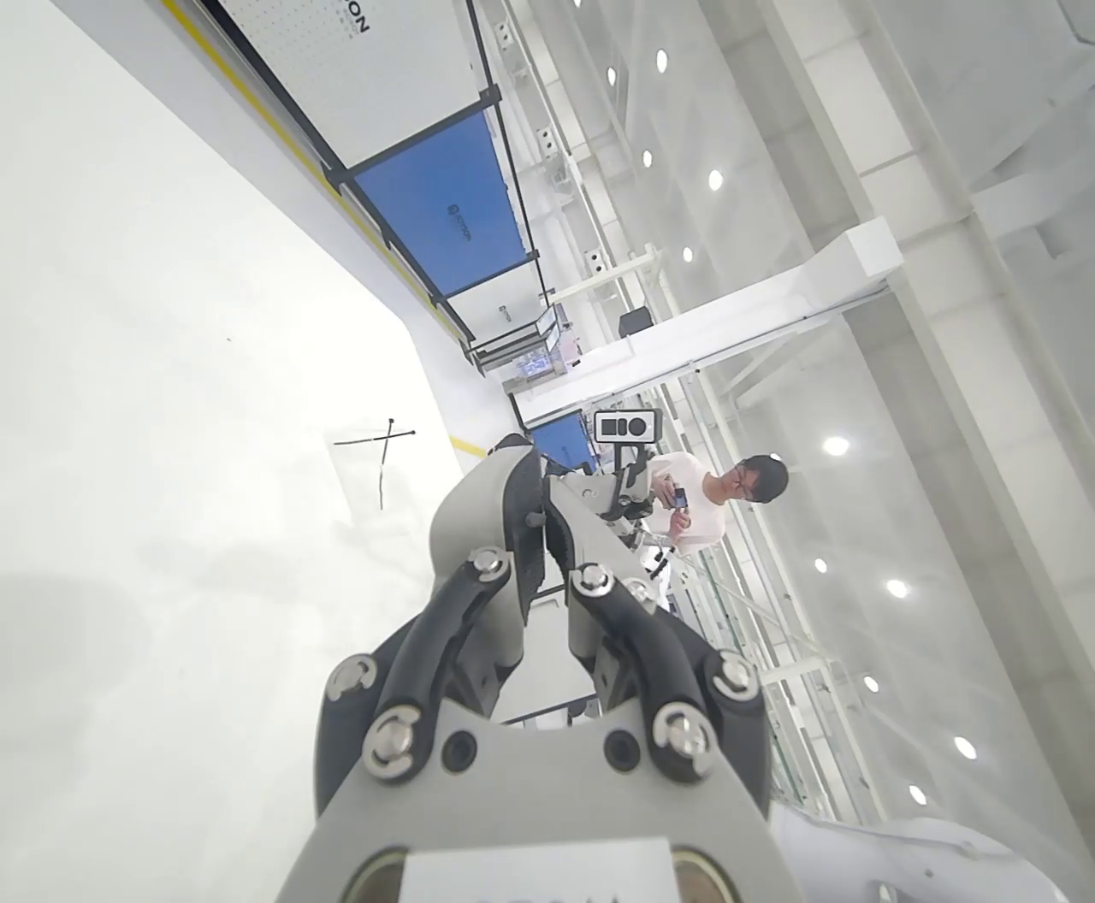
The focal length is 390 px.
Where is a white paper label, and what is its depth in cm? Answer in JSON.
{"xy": [606, 870], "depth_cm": 4.9}
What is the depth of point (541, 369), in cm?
403.7
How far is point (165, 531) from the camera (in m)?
0.21
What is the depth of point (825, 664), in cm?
437.7
